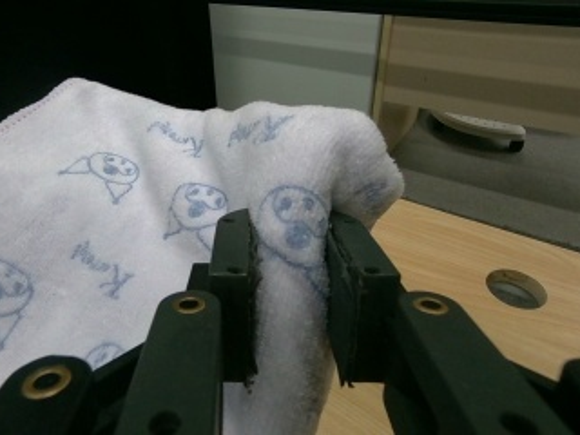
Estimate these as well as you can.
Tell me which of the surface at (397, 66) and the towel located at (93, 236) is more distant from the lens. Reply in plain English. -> The surface at (397, 66) is more distant.
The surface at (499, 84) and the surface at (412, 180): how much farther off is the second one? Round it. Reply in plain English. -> That's about 0.3 meters.
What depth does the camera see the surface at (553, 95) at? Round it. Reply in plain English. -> Close to 1.2 meters.
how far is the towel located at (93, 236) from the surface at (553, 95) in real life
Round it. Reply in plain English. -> approx 1.4 meters
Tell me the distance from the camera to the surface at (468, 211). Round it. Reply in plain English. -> The camera is 1.4 meters from the surface at (468, 211).
